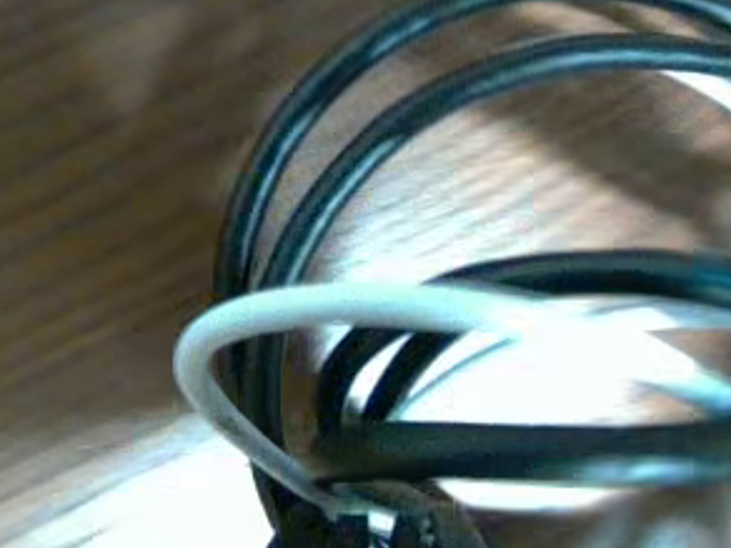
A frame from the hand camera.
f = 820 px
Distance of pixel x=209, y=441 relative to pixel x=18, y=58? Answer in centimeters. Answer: About 5.7 cm.
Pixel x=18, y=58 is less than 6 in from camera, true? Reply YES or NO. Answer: YES
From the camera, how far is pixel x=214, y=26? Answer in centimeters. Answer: About 10.5 cm from the camera.
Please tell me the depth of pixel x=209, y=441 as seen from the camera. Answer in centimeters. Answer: Pixel x=209, y=441 sits about 11.7 cm away.
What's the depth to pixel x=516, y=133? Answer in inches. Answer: About 4.7 in from the camera.
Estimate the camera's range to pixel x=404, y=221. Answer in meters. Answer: Pixel x=404, y=221 sits about 0.118 m away.
